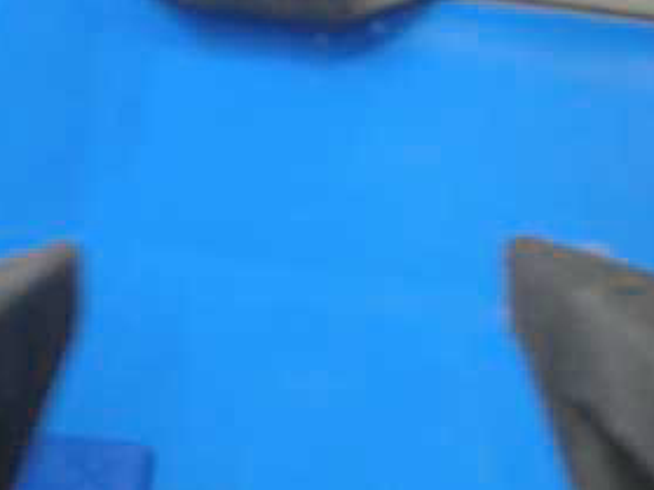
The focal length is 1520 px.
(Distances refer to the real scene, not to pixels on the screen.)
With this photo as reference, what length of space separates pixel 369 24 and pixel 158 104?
129 millimetres

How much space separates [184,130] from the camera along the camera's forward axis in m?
0.678

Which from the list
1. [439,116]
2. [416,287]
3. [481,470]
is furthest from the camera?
[439,116]

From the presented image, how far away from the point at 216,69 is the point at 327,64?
0.182 feet

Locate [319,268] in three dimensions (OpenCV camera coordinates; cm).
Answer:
(-0.3, 1.0, 62.2)

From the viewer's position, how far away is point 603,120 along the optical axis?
0.733 m

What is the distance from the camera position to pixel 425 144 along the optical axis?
27.58 inches

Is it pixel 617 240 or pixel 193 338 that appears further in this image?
pixel 617 240

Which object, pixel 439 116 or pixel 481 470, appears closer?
pixel 481 470

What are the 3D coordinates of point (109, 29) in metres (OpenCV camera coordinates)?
(-0.104, -0.103, 0.726)

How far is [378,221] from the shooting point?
2.140 feet

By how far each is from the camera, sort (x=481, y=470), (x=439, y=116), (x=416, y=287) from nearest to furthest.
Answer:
(x=481, y=470) < (x=416, y=287) < (x=439, y=116)

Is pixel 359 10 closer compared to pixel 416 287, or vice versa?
pixel 416 287

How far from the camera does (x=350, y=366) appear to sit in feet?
1.907

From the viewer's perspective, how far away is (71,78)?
2.260 feet

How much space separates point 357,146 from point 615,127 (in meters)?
0.131

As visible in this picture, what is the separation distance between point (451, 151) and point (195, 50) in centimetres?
13.3

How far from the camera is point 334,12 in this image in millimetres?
741

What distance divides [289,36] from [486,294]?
0.638 ft

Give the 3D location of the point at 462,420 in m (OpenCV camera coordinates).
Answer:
(0.051, 0.065, 0.570)

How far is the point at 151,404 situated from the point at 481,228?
18.6 centimetres

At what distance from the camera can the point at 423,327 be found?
0.606 m

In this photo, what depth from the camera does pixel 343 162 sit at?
0.680 meters
